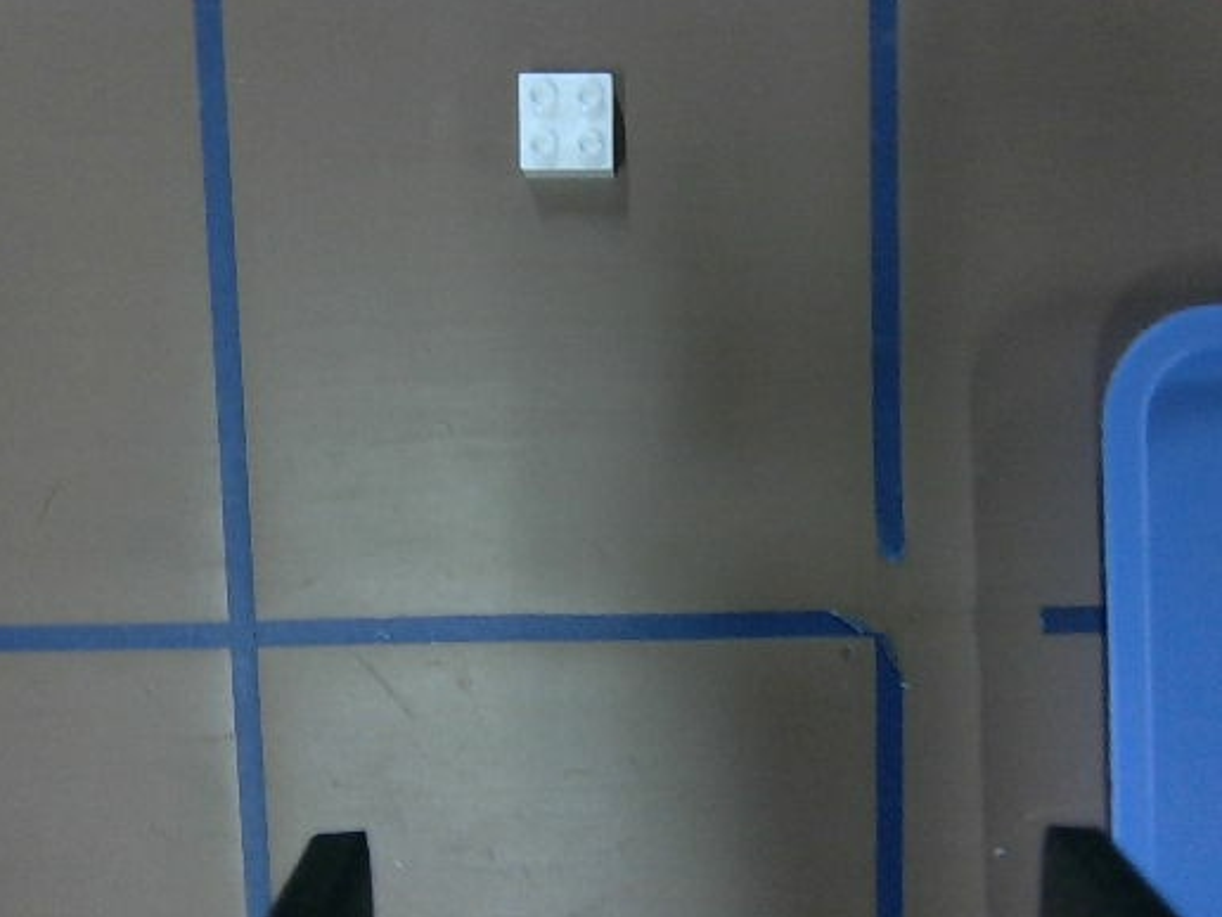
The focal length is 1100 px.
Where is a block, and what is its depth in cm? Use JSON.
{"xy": [574, 124], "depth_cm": 37.7}
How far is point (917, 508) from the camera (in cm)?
40.7
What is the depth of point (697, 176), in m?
0.400
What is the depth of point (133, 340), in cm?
40.9
